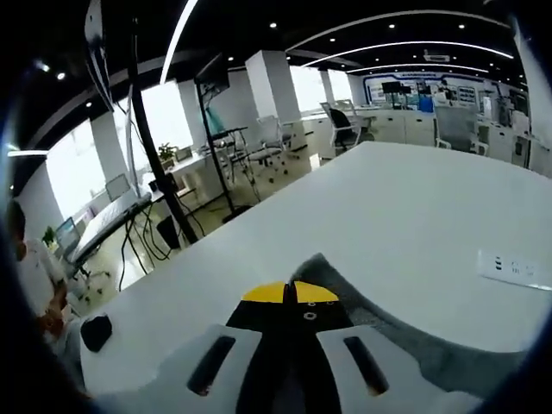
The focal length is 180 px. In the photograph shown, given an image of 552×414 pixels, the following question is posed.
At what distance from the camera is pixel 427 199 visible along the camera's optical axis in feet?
0.918

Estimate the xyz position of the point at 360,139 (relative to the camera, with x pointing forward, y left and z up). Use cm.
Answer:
(194.3, -87.8, 72.7)

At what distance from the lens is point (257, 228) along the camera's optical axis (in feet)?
1.110

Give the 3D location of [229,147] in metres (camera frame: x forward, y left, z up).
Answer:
(1.992, 0.645, 0.627)

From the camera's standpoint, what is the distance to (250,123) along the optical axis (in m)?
4.386

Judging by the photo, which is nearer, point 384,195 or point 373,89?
point 384,195

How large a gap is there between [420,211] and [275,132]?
282.3cm

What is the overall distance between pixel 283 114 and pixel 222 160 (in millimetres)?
2446

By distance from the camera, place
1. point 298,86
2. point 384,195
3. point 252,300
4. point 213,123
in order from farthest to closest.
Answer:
1. point 298,86
2. point 213,123
3. point 384,195
4. point 252,300

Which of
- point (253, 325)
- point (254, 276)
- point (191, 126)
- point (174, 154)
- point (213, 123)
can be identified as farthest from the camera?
point (191, 126)

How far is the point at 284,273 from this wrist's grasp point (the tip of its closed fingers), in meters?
0.108

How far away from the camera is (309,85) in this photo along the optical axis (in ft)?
15.944

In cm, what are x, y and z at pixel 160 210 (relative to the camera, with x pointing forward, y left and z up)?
(169.8, 139.2, -10.1)

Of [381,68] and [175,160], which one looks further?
[381,68]

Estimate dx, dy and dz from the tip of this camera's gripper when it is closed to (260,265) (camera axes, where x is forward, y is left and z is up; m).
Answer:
(0.124, 0.048, -0.038)

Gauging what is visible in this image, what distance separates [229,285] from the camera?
226 mm

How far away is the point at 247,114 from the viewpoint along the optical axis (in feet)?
14.081

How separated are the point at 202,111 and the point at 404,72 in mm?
7001

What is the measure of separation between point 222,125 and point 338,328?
1585 millimetres

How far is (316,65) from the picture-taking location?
499.3 cm

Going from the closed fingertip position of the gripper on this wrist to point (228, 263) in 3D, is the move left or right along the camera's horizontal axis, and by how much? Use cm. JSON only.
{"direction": "left", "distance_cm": 10.0}

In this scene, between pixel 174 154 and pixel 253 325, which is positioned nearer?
pixel 253 325

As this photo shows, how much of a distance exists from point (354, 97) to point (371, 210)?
279.39 inches

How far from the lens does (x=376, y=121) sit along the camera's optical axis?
214.1 centimetres

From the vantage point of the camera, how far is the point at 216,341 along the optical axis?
49mm

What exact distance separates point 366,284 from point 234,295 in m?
0.165

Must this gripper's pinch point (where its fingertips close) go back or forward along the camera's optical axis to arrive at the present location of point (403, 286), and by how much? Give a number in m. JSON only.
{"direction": "forward", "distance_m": 0.030}
